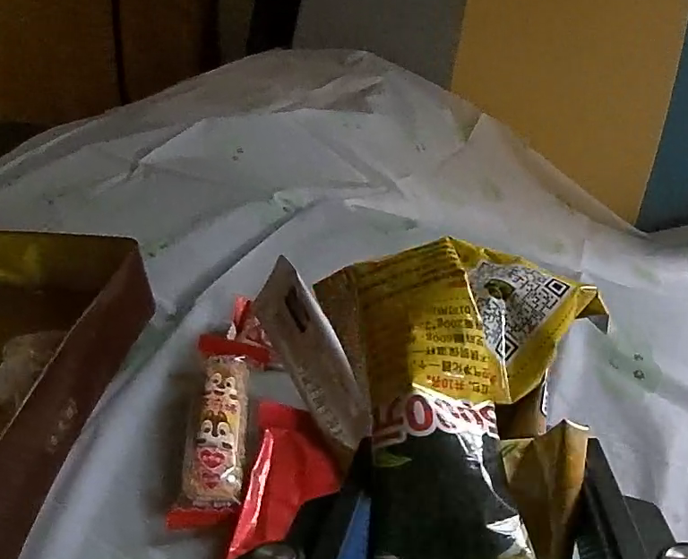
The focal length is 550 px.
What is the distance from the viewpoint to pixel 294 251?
1.429 feet

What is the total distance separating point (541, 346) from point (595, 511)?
4.0 cm

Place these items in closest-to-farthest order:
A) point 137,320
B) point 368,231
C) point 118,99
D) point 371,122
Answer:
1. point 137,320
2. point 368,231
3. point 371,122
4. point 118,99

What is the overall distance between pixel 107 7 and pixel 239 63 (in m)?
0.495

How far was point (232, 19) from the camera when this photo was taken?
1.465 m

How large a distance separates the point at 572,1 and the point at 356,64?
39.0 centimetres

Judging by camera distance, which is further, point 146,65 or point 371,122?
point 146,65

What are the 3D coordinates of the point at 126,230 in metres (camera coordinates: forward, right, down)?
(0.479, -0.202, -0.045)

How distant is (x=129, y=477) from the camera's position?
0.269m

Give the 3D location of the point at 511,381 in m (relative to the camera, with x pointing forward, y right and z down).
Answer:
(0.108, 0.034, 0.021)

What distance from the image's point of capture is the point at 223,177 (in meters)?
0.555

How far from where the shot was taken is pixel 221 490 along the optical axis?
24.4 centimetres

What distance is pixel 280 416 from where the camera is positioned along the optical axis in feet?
0.943

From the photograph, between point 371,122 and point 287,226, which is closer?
point 287,226

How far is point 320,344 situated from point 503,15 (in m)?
0.767

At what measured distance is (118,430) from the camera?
0.958ft

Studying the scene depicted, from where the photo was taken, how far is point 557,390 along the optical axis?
314 mm

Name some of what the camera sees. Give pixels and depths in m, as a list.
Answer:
- yellow-black chip bag [464,450]: 0.094 m
- loose snacks [219,433]: 0.265 m
